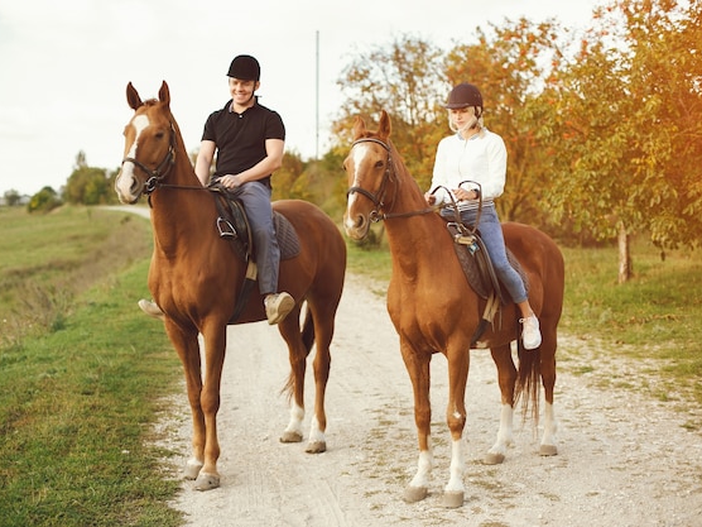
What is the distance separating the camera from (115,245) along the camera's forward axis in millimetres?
34649

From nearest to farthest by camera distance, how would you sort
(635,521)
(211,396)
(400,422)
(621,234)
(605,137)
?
(635,521) → (211,396) → (400,422) → (605,137) → (621,234)

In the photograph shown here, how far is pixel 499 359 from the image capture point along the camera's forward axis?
641cm

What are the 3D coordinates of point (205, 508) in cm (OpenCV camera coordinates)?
(-106, 179, 512)

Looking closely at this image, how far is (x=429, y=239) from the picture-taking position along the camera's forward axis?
5196mm

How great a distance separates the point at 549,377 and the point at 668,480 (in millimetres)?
1352

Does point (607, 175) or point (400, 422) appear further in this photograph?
point (607, 175)

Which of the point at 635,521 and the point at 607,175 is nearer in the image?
the point at 635,521

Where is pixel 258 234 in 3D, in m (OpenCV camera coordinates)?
(-0.80, -0.25, 6.07)

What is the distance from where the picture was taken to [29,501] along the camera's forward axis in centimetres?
501

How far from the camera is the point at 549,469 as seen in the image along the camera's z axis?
5.75 m

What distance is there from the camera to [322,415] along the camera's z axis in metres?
6.59

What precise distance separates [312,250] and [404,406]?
6.95ft

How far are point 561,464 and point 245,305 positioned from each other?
2995 millimetres

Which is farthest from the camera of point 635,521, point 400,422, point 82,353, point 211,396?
point 82,353

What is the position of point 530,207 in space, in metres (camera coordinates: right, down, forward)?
(5.77, -1.78, 22.68)

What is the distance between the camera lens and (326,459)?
622 cm

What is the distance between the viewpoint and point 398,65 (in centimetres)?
2323

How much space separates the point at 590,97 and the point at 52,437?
33.1ft

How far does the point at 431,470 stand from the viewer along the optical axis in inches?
213

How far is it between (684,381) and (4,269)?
84.1 ft

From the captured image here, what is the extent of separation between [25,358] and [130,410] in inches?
140

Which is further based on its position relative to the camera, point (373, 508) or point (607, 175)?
point (607, 175)
